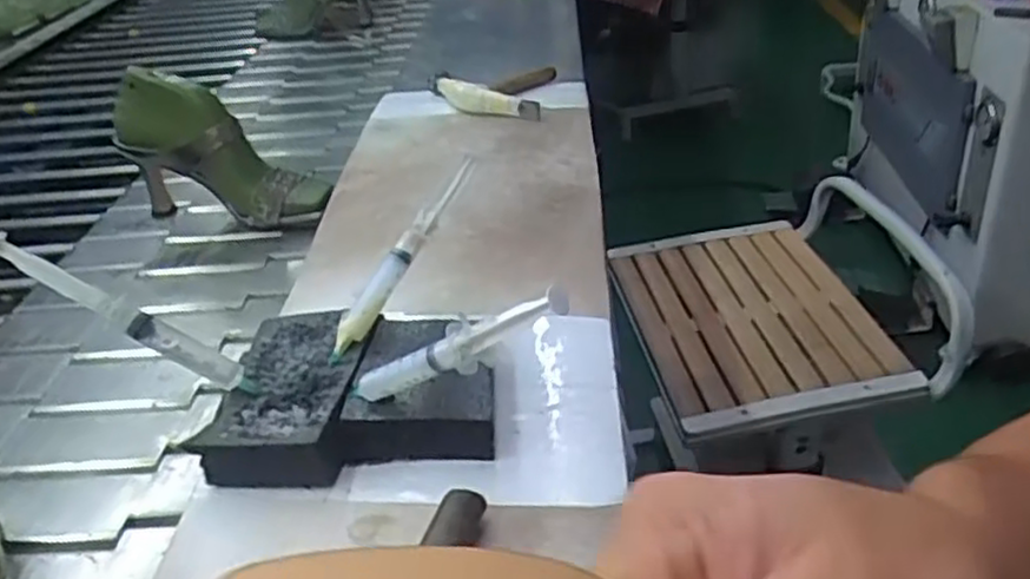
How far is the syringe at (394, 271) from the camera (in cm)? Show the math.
Opposite edges: (472, 160), (331, 359)
Actual size parallel to the image plane ≈ 16.4 cm
Apparent size = √((472 − 331)² + (359 − 160)²) = 244 px
Focal length ≈ 830 px
Distance = focal length × actual size ÷ apparent size = 830 × 16.4 ÷ 244 = 55.8 cm
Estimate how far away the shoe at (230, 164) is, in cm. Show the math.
Opposite edges: (125, 72), (317, 220)
Actual size parallel to the image plane ≈ 25.7 cm
Apparent size = √((317 − 125)² + (220 − 72)²) = 242 px
Distance = focal length × actual size ÷ apparent size = 830 × 25.7 ÷ 242 = 88.1 cm
